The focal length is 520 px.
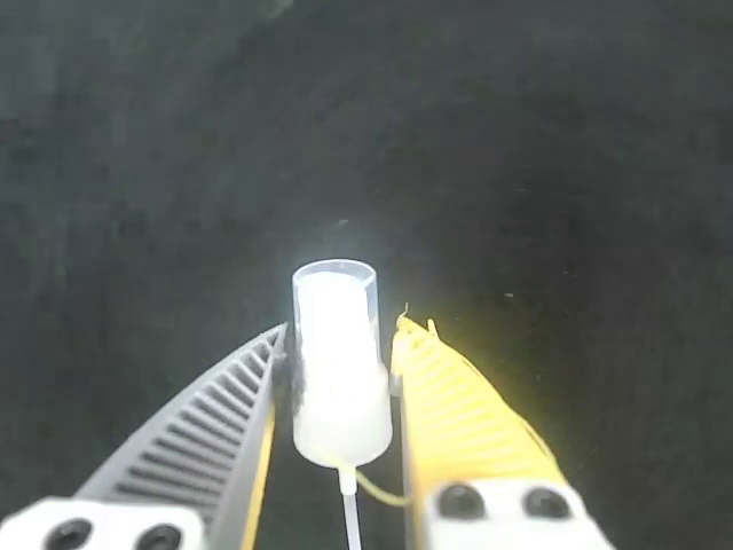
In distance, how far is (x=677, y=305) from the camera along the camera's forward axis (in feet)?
0.439

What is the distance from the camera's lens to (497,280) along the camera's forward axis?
12.8 cm

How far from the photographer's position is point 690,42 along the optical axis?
0.363 ft

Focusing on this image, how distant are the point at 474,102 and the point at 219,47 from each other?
0.180 feet

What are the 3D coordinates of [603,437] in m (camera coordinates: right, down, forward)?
(0.070, 0.047, 0.147)

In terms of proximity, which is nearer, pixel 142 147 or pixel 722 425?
pixel 142 147

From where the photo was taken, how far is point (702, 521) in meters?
0.160

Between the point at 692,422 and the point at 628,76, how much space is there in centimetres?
9.8

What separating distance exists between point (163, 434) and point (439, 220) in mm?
74

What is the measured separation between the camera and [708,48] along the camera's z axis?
0.111 meters

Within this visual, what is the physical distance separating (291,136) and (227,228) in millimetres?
26

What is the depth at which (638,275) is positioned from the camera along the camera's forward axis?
130 millimetres

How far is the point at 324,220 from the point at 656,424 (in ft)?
0.361

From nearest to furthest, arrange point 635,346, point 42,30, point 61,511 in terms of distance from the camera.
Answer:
point 61,511 < point 42,30 < point 635,346

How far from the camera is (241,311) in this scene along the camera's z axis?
12.7 centimetres

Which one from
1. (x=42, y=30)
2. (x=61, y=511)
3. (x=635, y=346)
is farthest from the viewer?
(x=635, y=346)

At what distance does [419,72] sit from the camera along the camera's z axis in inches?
4.34

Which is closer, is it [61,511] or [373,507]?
[61,511]

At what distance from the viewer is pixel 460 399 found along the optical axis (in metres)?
0.103

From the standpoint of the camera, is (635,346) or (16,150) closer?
(16,150)

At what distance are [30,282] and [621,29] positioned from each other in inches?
5.58

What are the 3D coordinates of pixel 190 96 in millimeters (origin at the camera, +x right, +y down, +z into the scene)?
(-34, -36, 110)

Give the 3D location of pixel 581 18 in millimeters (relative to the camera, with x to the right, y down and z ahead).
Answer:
(47, -51, 108)
